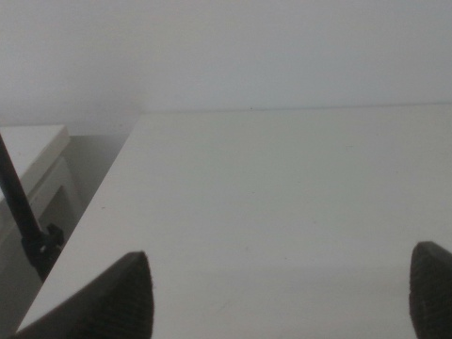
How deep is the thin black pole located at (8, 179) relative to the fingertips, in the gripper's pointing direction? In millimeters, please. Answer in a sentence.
The remaining forward travel before the fingers are even with the thin black pole located at (8, 179) is 314 millimeters.
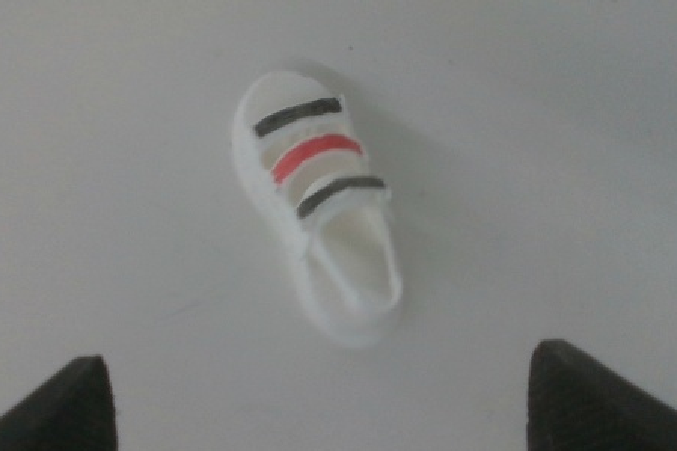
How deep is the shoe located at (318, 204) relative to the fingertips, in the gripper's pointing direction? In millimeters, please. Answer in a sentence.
The remaining forward travel before the fingers are even with the shoe located at (318, 204) is 162 millimeters.
